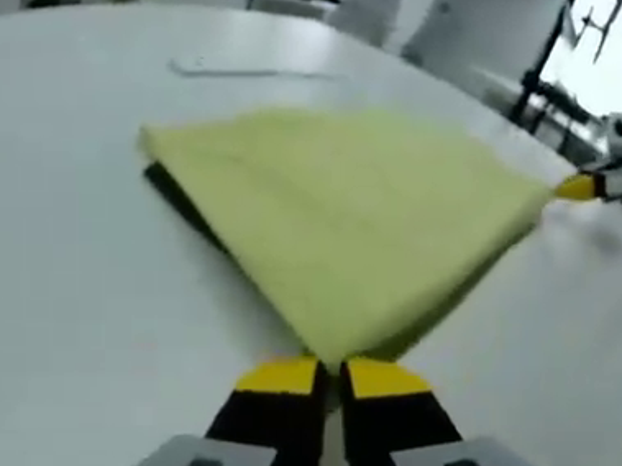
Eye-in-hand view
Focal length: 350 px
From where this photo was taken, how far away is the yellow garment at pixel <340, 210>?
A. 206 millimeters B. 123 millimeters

A. 206 millimeters

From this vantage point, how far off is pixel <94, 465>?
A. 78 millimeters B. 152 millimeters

A. 78 millimeters

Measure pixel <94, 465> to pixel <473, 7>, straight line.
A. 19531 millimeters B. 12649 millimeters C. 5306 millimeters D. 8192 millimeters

C. 5306 millimeters

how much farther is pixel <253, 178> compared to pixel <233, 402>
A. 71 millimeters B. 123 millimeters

B. 123 millimeters

